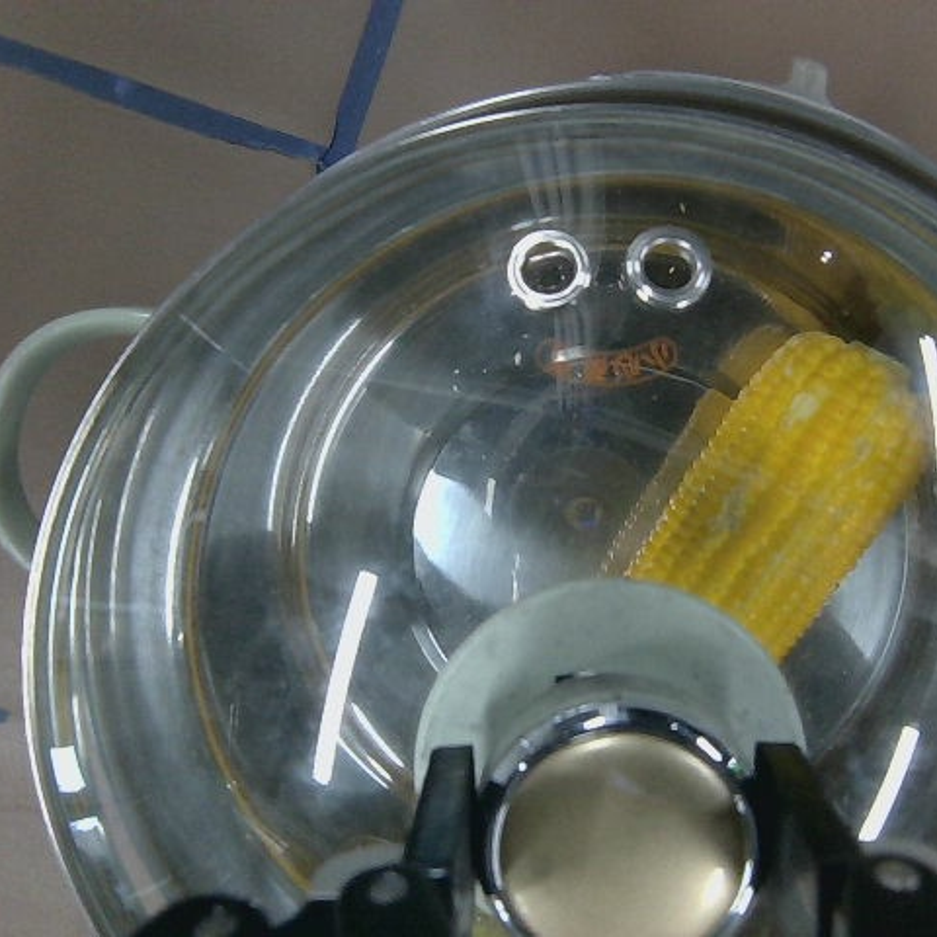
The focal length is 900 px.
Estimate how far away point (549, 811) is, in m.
0.141
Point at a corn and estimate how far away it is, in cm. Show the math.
Position in the image: (799, 490)
Edge pixels: (713, 434), (869, 544)
Span in the image = √((869 - 713)² + (544 - 434)²) = 191 px
Real span ≈ 5.1 cm
Depth = focal length · real span / span in the image = 900 · 5.1 / 191 = 24.0 cm
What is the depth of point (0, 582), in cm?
34.2
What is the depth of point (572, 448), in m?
0.282
